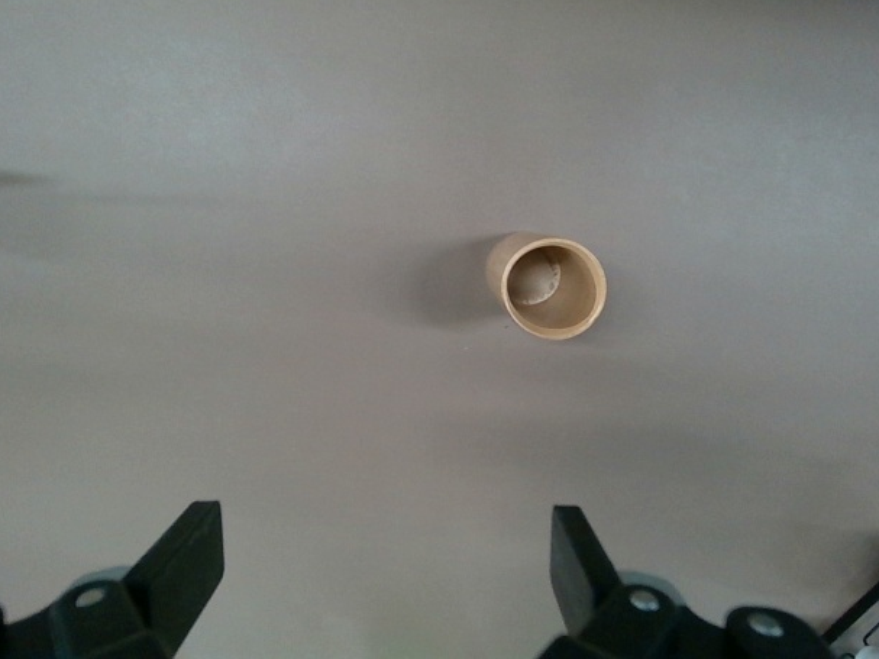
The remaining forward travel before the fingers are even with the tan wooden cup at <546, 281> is 15.2 inches.
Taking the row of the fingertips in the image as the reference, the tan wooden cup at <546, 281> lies above it.
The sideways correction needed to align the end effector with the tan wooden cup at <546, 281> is 5.0 inches right.
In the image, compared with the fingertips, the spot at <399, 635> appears lower.
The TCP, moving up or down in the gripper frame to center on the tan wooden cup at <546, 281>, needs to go 1.8 inches up.
